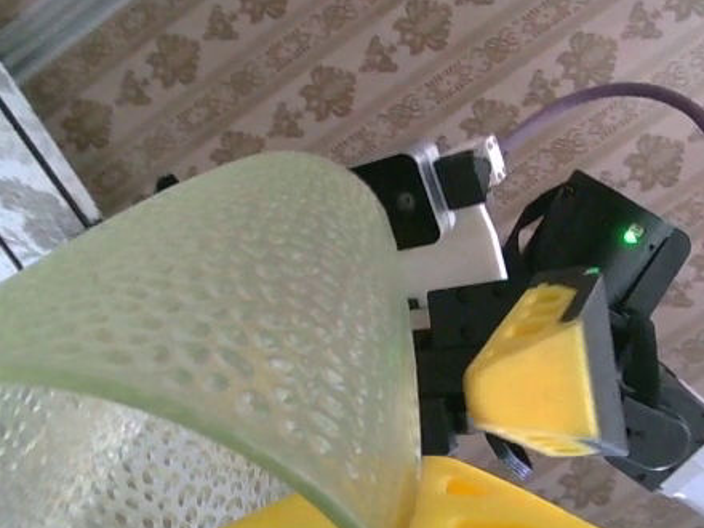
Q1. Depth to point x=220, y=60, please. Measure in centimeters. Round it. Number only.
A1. 76

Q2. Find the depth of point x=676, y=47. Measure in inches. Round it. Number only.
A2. 27

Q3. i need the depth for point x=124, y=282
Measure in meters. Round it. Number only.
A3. 0.07

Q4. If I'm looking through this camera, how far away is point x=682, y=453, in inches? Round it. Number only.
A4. 13

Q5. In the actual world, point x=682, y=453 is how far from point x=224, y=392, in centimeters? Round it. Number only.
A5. 33

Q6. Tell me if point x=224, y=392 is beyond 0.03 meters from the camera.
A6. Yep.

